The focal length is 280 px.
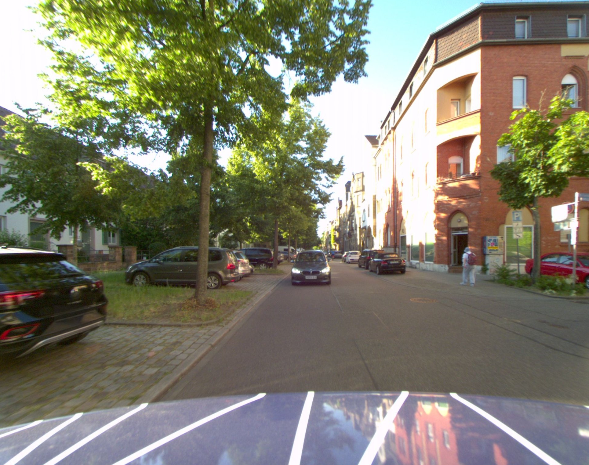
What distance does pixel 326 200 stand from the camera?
57.5 feet

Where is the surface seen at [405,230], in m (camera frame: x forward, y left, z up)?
(23.70, -9.75, 0.17)

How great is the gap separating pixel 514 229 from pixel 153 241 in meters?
24.1

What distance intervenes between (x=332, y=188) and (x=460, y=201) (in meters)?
8.39

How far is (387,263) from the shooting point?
16548 millimetres

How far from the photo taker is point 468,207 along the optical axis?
15.8 metres

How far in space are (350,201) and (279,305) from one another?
55.0 meters

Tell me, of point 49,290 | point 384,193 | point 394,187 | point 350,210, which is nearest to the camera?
point 49,290

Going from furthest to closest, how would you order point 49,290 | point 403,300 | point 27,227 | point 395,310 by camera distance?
point 27,227
point 403,300
point 395,310
point 49,290

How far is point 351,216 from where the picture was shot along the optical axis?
54.2m

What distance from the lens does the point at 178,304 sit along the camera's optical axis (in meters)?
8.13

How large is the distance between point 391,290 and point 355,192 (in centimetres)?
4367

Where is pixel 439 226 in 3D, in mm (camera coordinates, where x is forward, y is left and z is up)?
(16985, -9161, 396)

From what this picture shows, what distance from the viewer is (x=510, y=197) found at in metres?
11.5

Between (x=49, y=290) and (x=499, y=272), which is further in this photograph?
(x=499, y=272)

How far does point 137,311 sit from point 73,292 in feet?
10.7

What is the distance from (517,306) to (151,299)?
37.0 feet

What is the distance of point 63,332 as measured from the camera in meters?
3.70

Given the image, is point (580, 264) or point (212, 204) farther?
point (212, 204)

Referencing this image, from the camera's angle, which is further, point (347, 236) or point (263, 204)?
point (347, 236)

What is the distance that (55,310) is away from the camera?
3619 millimetres

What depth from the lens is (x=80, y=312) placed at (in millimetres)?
3979

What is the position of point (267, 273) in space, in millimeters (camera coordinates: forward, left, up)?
(18366, 1722, -2752)
